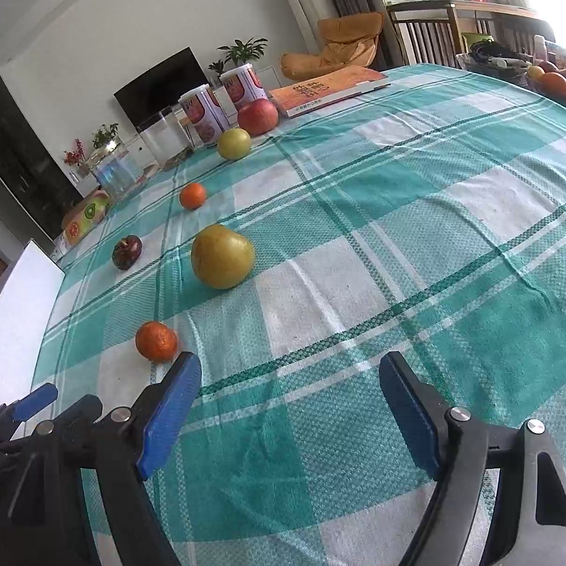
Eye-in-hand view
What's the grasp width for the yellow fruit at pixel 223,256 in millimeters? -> Approx. 47 millimeters
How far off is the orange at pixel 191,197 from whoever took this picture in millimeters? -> Approx. 326 millimeters
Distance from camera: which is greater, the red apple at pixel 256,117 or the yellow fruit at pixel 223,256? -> The red apple
